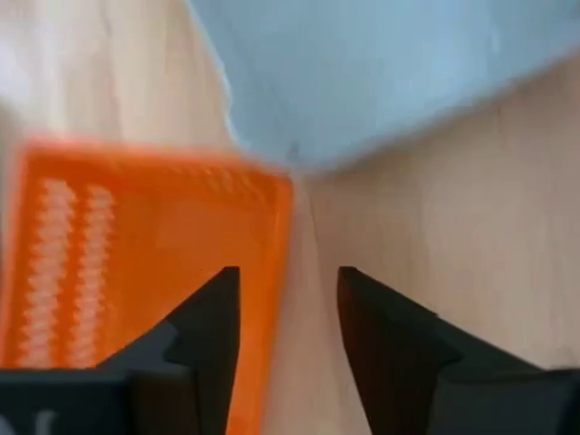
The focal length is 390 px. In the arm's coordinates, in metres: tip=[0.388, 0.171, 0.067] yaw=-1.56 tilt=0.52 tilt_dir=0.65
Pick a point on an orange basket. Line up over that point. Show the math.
Orange basket: pixel (134, 219)
Going straight down, the gripper lands at: (333, 269)
Error right in the picture ≈ -0.098 m
Error up in the picture ≈ 0.023 m
Picture right, in the arm's axes = (cos(yaw), sin(yaw)) = (cos(-1.56), sin(-1.56)) = (0.011, -1.000)
Picture up, in the arm's axes = (-sin(yaw), cos(yaw)) = (1.000, 0.011)
Move = error right * picture right + error up * picture up = -0.098 * (0.011, -1.000) + 0.023 * (1.000, 0.011) = (0.022, 0.098) m
New position = tip + move = (0.388, 0.171) + (0.022, 0.098) = (0.410, 0.269) m
Length of the move = sqrt(0.022^2 + 0.098^2) = 0.100 m
Lined up to begin with (within 0.02 m)? 0.100 >= 0.02, so no
